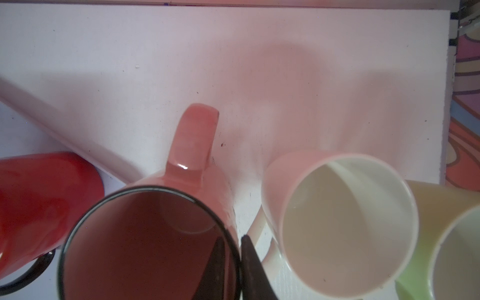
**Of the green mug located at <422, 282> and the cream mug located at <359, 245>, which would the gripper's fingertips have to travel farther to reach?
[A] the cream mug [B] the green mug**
B

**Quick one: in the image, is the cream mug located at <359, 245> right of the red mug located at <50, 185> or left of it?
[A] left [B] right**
B

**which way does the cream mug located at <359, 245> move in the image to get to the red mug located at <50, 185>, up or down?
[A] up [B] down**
A

